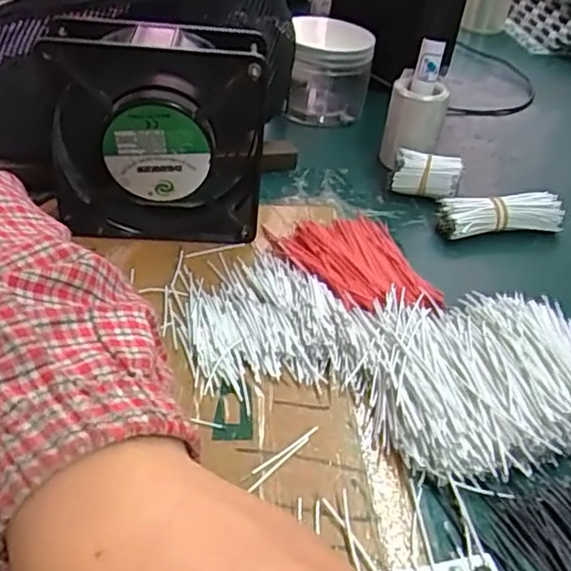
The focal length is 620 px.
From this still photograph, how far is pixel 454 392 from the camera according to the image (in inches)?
11.54

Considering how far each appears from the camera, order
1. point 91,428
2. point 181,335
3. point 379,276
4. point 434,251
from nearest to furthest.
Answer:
point 91,428
point 181,335
point 379,276
point 434,251

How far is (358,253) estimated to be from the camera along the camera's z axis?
0.386 metres

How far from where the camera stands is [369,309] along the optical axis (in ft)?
1.115

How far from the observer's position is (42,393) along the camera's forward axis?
0.600ft

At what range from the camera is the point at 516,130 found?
21.08 inches

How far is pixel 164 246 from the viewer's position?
1.277 ft

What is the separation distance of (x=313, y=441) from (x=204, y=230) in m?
0.167

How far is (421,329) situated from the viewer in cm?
32.6

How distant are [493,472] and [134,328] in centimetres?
17.0

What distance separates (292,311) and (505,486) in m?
0.138

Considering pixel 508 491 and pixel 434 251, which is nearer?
pixel 508 491

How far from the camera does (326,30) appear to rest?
52.9cm

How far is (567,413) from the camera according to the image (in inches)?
11.08

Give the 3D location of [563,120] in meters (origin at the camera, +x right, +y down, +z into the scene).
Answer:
(0.300, -0.178, 0.669)

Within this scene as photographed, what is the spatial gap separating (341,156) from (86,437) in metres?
0.385

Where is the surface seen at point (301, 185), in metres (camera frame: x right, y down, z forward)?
(0.012, -0.074, 0.463)

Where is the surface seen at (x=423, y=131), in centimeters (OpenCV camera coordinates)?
(10.3, -11.4, 46.2)

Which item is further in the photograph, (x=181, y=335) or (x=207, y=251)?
(x=207, y=251)

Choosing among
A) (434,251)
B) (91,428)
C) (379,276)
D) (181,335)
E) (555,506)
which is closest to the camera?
(91,428)

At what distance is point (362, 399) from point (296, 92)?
364 mm

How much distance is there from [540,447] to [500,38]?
62.0 cm

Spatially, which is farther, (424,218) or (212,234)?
(424,218)
